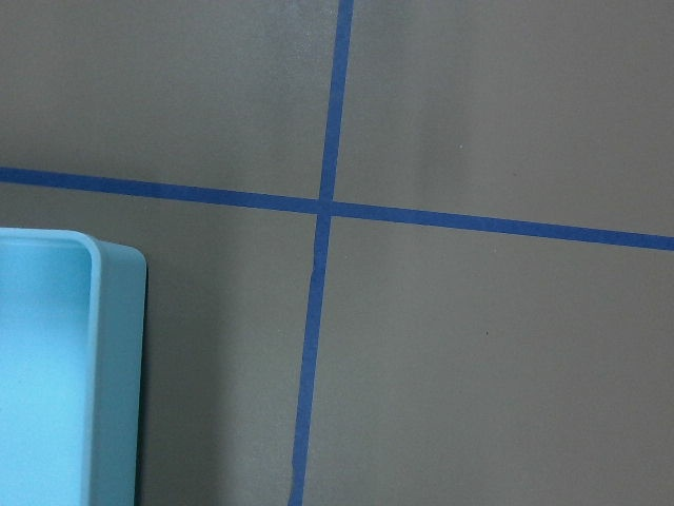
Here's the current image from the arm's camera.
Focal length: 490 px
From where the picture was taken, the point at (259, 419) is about 346 mm away.
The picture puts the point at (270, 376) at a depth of 346 mm.
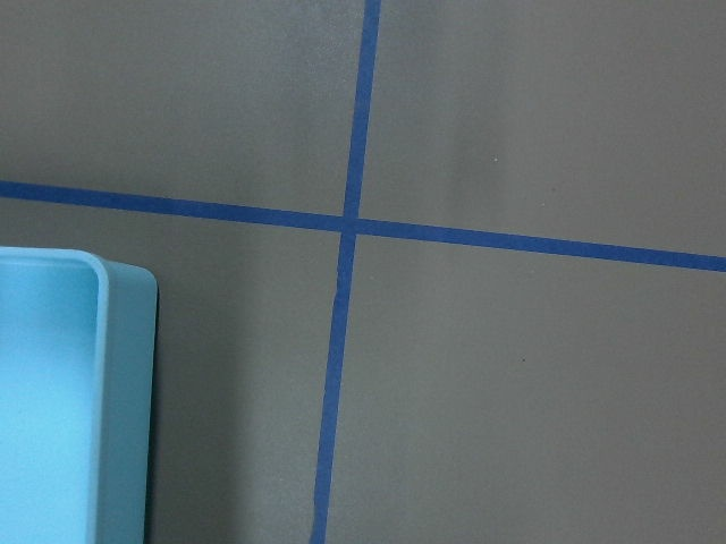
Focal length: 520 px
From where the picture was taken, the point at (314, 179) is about 343 mm away.
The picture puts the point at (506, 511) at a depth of 358 mm.
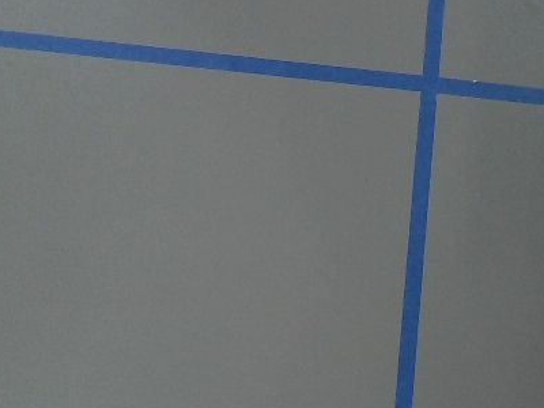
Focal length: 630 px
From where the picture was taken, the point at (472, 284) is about 365 mm away.
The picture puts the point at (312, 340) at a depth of 357 mm.
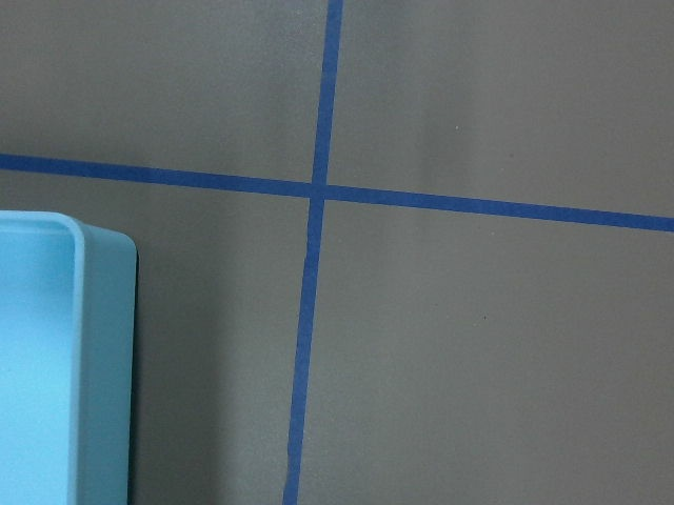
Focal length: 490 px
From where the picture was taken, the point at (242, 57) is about 331 mm away.
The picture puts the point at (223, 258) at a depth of 335 mm.
